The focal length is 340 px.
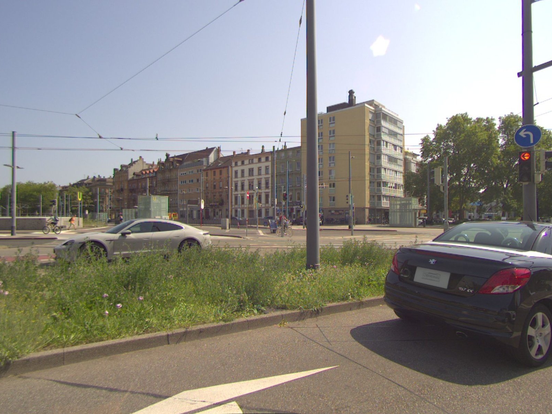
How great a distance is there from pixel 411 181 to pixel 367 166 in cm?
880

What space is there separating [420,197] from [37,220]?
63.0 metres

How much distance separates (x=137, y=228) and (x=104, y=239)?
1.01 metres

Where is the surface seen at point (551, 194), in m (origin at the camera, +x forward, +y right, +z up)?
(62.87, 49.73, 2.12)

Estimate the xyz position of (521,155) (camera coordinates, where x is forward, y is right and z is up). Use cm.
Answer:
(6308, 4454, 893)

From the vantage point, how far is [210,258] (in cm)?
739

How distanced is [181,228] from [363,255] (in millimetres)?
5964

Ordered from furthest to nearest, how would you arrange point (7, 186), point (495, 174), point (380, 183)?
point (380, 183) > point (495, 174) > point (7, 186)

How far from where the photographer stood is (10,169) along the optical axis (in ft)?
77.4

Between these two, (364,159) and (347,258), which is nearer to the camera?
(347,258)

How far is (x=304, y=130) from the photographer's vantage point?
7.41 m

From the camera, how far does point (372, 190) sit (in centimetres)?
7030

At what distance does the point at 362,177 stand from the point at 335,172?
605 cm

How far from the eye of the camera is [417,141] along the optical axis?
69.4 metres

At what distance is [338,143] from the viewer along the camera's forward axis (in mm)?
70691

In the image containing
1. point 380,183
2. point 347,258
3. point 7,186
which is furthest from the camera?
point 380,183

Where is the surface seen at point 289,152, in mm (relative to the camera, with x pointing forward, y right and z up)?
(79664, 3183, 12272)

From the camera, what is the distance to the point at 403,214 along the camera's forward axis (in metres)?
50.5

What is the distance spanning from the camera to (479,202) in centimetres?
7046

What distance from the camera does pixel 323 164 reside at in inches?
2879

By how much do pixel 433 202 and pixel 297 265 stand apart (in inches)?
2327

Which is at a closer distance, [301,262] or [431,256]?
[431,256]

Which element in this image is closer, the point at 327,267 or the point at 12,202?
the point at 327,267
